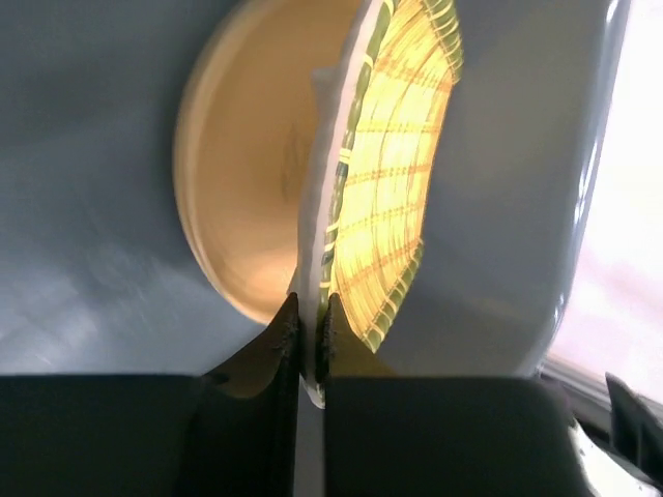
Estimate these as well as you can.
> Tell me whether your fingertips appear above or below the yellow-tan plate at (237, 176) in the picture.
The fingertips appear below the yellow-tan plate at (237, 176) in the picture.
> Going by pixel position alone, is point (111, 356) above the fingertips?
No.
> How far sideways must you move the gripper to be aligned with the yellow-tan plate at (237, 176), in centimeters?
4.5 centimeters to the left, approximately.
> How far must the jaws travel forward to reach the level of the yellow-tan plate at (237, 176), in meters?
The yellow-tan plate at (237, 176): 0.087 meters.
